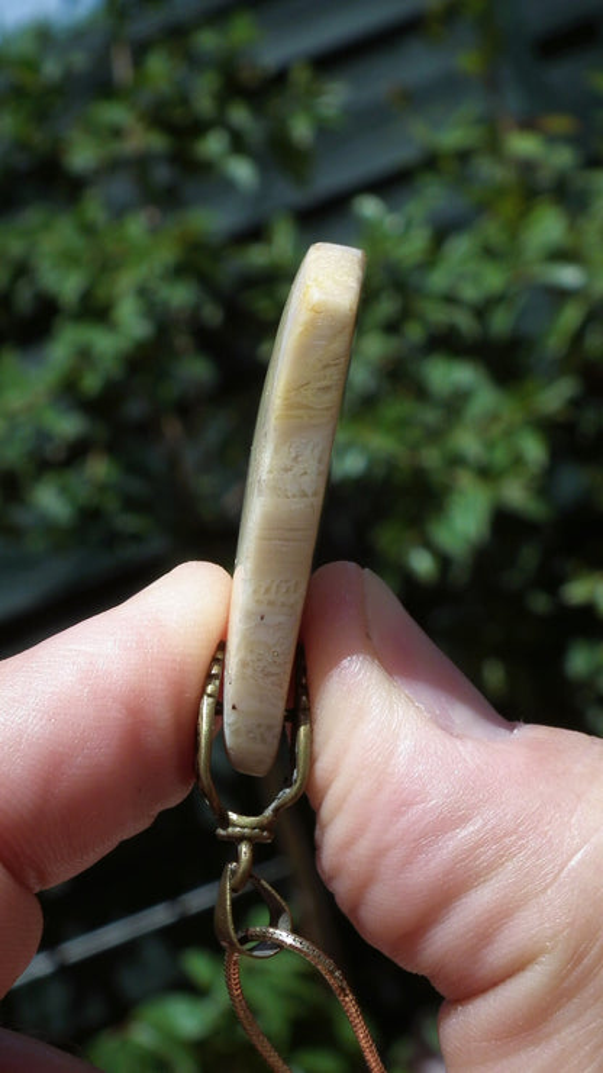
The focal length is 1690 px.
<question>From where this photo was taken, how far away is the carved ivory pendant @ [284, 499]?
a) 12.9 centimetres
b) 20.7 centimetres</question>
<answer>a)</answer>
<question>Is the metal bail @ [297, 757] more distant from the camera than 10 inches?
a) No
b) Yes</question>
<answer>a)</answer>
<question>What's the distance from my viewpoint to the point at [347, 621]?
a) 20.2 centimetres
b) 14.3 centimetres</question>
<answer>b)</answer>
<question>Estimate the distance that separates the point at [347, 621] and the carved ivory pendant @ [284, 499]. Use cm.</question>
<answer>1.8 centimetres.</answer>
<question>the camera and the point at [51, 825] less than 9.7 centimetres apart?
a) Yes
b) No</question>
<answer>b)</answer>
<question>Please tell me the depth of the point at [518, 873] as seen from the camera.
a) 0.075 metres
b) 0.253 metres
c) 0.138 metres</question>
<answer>c)</answer>
